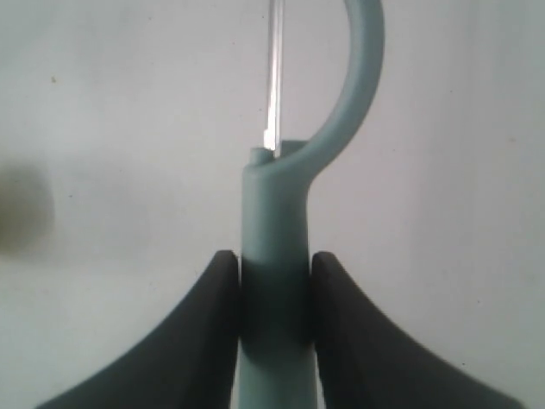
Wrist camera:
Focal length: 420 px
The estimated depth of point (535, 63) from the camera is 20 cm.
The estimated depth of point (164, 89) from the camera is 22 cm.
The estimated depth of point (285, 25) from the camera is 21 cm.
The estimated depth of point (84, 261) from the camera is 24 cm.
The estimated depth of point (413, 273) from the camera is 22 cm.
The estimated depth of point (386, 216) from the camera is 22 cm.
